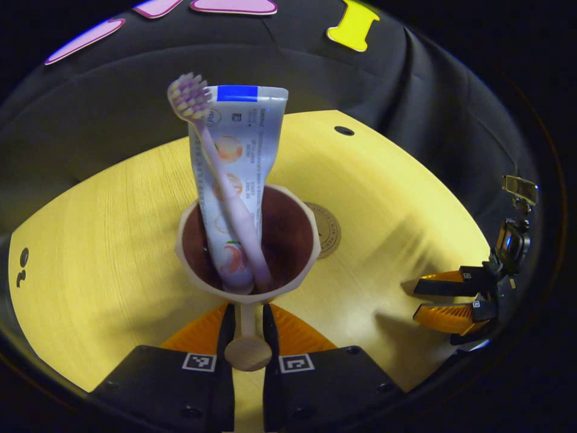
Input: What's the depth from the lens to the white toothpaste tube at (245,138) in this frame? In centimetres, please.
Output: About 7.8 centimetres
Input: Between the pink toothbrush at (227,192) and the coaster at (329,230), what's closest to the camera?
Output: The pink toothbrush
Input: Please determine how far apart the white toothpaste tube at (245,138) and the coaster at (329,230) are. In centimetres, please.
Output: About 18.9 centimetres
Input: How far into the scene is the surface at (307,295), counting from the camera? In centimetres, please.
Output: About 18.7 centimetres
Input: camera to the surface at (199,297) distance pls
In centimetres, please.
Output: About 16.3 centimetres
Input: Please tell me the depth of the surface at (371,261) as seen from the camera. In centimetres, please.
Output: About 22.6 centimetres
